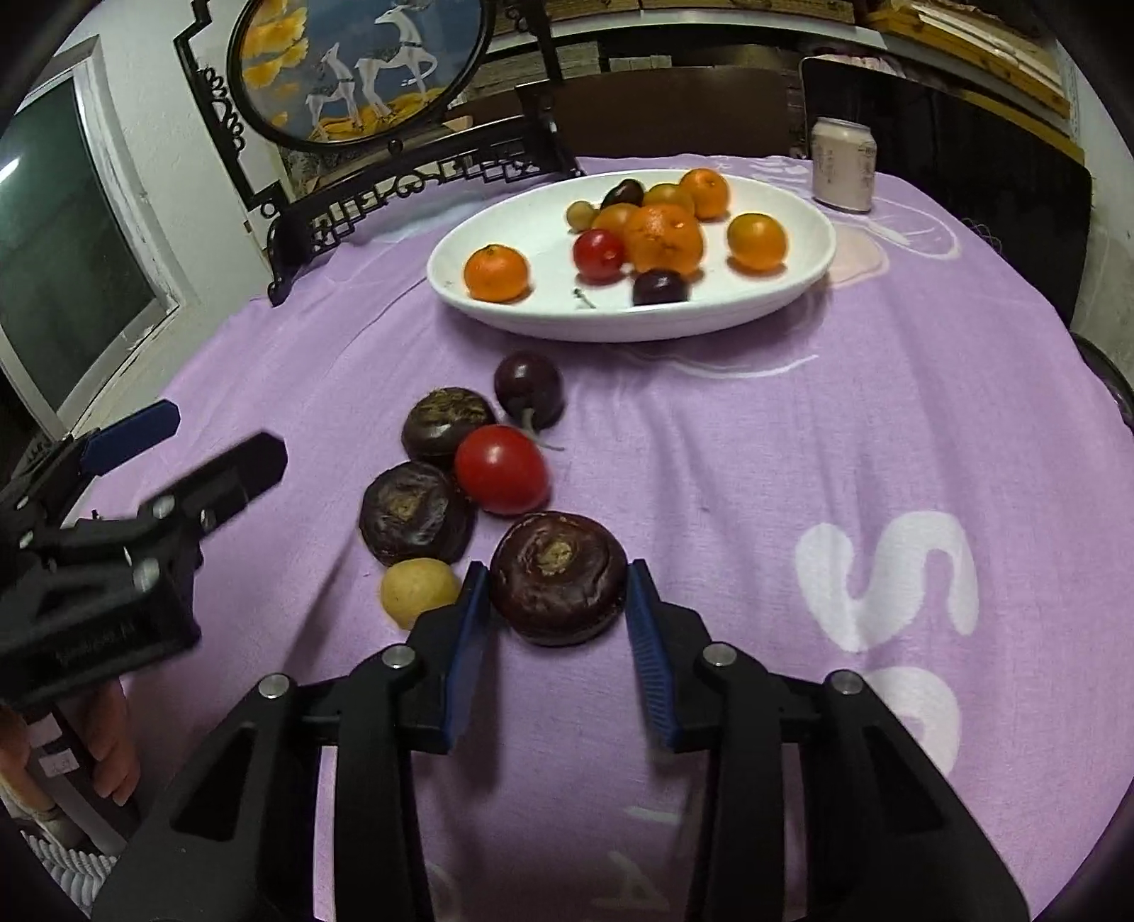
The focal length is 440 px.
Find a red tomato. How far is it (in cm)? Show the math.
Pixel: (501, 467)
Edges: (460, 487), (543, 454)
Apparent span = sqrt((543 - 460)**2 + (487 - 454)**2) = 89 px
True span ~ 3.0 cm
Depth = focal length * true span / apparent span = 440 * 3.0 / 89 = 14.8 cm
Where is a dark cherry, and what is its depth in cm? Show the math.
Pixel: (529, 386)
Edges: (502, 410), (559, 371)
Apparent span = sqrt((559 - 502)**2 + (410 - 371)**2) = 69 px
True span ~ 2.7 cm
Depth = focal length * true span / apparent span = 440 * 2.7 / 69 = 17.2 cm
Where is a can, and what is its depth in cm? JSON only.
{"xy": [841, 164], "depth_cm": 26.2}
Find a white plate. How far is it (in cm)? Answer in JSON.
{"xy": [495, 228], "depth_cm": 30.1}
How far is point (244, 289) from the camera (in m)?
1.04
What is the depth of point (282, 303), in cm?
40.6
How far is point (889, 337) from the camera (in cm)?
17.0
